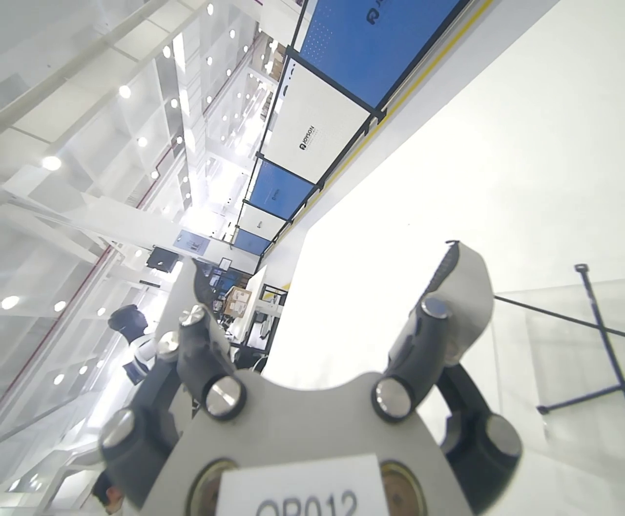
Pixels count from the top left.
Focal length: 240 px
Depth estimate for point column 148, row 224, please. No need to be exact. 5.03 metres
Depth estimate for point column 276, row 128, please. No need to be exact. 2.70 metres
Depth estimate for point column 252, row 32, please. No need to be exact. 6.63 metres
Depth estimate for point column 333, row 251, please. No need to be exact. 0.59 metres
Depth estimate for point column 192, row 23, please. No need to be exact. 5.83 metres
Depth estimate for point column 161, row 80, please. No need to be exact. 5.81 metres
